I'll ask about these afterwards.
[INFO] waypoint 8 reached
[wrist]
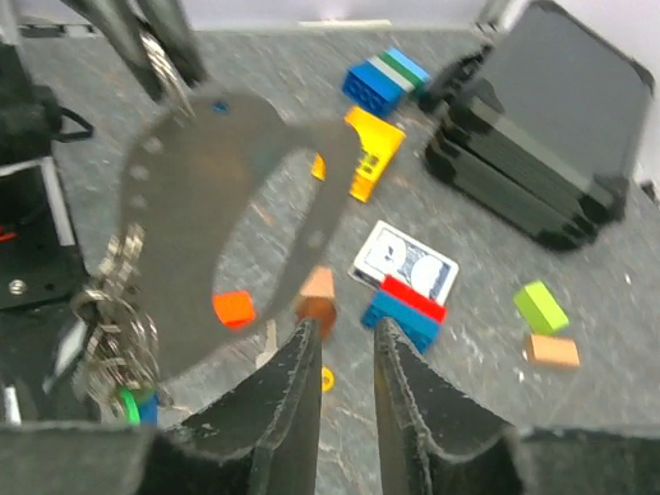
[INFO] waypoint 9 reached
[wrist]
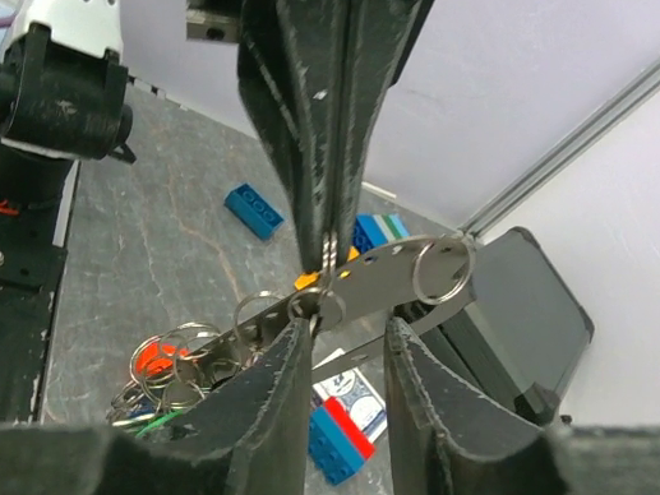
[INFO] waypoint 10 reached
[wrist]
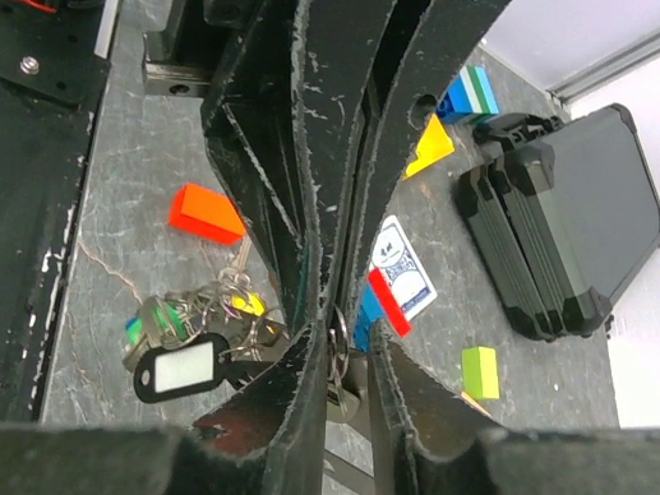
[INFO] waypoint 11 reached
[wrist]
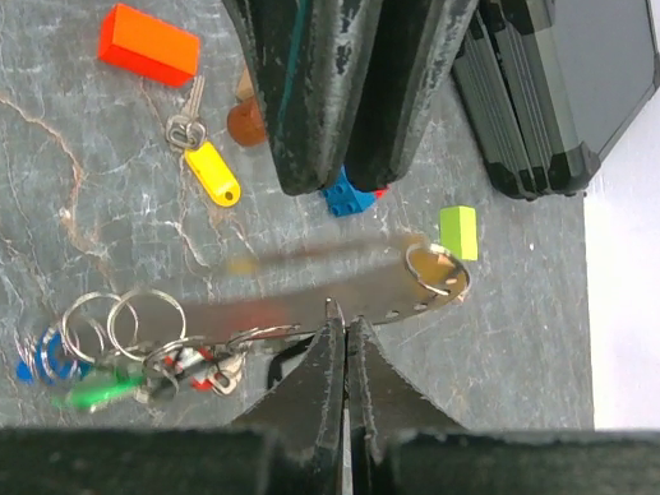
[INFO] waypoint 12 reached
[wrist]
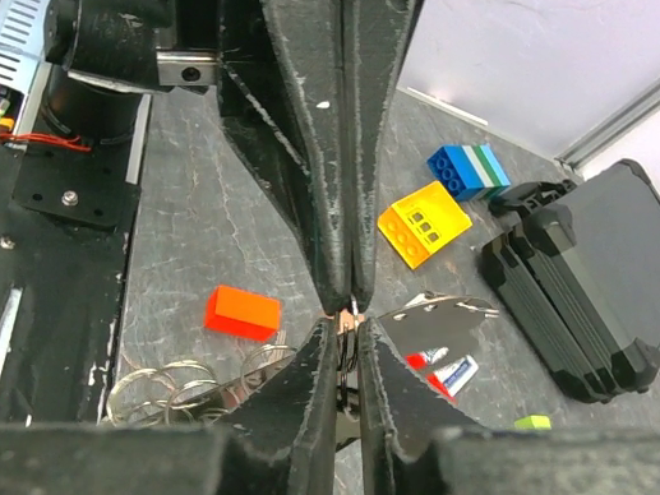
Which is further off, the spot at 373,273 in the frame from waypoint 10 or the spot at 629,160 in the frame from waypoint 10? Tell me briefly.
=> The spot at 629,160 in the frame from waypoint 10 sits farther back.
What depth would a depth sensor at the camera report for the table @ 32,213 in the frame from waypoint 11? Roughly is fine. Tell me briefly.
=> It's about 30 centimeters away.
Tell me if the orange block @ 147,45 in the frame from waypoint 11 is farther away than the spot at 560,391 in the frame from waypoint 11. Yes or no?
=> No.
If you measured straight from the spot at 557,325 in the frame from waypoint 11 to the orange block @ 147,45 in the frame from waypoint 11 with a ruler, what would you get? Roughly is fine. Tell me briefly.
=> Close to 55 centimeters.
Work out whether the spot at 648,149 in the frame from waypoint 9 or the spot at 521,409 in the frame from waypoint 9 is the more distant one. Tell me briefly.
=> The spot at 648,149 in the frame from waypoint 9 is further away.
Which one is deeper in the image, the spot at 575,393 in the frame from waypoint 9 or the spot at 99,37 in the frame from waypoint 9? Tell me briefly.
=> The farther one is the spot at 575,393 in the frame from waypoint 9.
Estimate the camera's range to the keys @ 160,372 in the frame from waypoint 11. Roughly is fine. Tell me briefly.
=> Its depth is about 33 centimeters.
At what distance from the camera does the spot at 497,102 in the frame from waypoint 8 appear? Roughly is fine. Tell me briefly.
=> I'd say 56 centimeters.
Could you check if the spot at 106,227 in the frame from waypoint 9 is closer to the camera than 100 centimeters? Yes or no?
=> Yes.
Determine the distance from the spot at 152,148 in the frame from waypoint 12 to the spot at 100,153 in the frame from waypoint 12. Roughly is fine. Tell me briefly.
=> It's about 5 centimeters.
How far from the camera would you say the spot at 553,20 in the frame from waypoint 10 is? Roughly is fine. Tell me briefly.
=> 82 centimeters from the camera.
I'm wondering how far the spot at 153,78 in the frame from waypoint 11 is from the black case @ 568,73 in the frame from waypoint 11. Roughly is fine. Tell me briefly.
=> Roughly 37 centimeters in a straight line.
